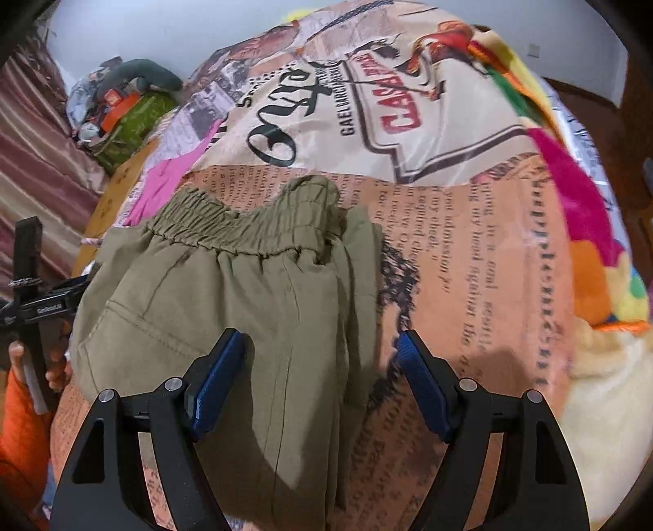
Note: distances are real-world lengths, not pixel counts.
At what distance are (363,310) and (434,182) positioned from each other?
0.124 meters

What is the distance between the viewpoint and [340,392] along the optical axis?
10.5 cm

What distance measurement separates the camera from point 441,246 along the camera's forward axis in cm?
15.8

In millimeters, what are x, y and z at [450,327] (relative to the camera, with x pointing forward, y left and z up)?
(127, -75, -32)

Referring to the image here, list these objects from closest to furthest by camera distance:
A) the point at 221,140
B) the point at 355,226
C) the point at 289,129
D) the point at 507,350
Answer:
the point at 507,350 → the point at 355,226 → the point at 289,129 → the point at 221,140

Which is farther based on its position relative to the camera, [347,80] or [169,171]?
[169,171]

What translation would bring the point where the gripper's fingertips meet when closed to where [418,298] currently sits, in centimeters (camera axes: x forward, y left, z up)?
(1.0, -5.7, 2.1)

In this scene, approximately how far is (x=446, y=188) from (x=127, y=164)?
993mm

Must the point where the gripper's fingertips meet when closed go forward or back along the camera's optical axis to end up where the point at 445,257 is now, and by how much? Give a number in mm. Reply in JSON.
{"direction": "forward", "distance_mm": 23}

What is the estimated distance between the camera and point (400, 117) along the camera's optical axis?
7.57 inches

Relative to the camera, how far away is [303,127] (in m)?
0.207

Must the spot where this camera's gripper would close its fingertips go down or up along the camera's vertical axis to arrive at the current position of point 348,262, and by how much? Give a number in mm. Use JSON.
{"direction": "up", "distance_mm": 42}

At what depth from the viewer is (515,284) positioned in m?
0.118

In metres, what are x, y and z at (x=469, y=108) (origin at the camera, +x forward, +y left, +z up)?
(0.153, -0.128, 0.139)

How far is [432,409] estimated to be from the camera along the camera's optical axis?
0.069 m

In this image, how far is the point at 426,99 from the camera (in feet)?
0.618

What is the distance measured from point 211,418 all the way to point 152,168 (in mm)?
580

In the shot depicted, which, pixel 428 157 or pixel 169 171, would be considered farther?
pixel 169 171

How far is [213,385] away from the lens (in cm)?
7.7

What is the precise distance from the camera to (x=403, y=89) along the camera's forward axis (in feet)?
0.655

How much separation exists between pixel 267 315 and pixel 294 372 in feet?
0.115

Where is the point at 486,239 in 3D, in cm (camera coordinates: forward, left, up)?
(14.1, -11.2, 2.1)

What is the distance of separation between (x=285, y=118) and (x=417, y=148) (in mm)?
129

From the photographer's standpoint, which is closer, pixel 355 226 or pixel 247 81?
pixel 355 226

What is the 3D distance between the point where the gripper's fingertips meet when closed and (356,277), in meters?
0.042

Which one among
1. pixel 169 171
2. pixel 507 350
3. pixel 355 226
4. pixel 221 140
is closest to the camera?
pixel 507 350

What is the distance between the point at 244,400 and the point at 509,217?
19.1 centimetres
